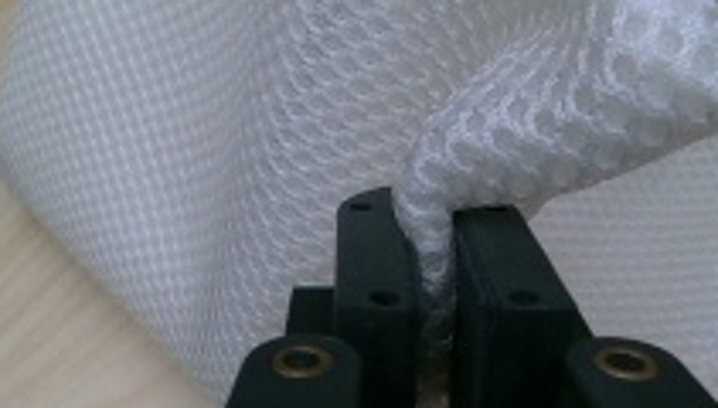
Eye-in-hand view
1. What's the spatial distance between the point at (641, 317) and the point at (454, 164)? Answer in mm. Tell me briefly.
Close to 108 mm.
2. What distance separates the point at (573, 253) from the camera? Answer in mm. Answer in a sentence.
I'd estimate 185 mm.
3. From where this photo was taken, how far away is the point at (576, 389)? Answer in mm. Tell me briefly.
Maybe 68 mm.
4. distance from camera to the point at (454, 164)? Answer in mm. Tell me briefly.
About 95 mm from the camera.
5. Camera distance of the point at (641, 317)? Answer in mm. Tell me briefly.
180 mm or so.
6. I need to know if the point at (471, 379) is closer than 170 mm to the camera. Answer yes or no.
yes
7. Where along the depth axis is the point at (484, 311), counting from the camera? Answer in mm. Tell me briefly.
Estimated at 77 mm.
